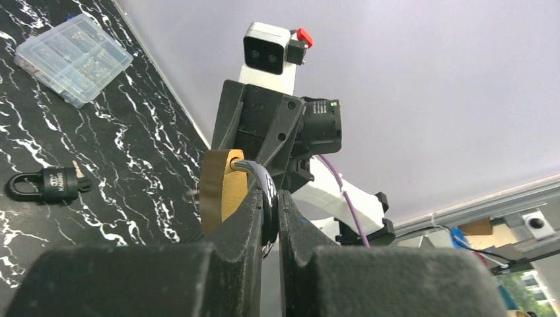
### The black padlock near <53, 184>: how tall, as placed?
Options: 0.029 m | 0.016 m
0.029 m

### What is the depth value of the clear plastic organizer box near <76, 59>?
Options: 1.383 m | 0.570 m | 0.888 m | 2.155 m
0.570 m

